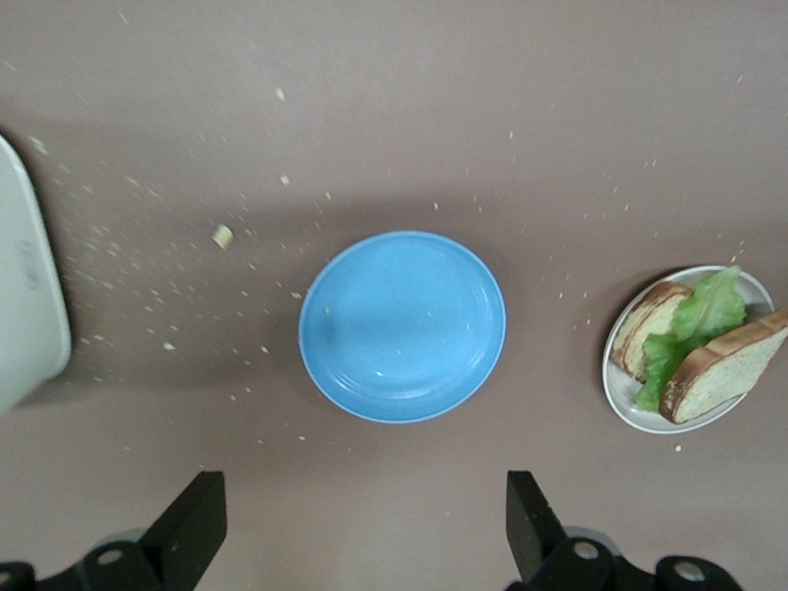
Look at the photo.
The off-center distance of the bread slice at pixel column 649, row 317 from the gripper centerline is 25.4 centimetres right.
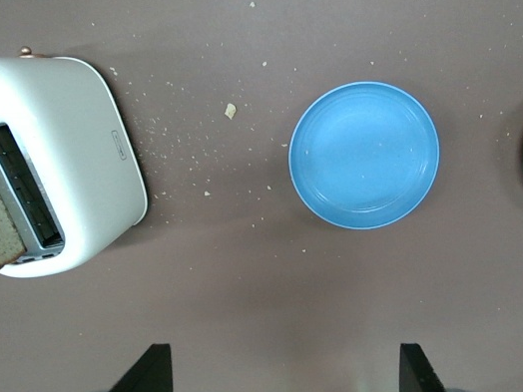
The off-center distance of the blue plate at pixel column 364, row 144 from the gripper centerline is 8.1 centimetres right.
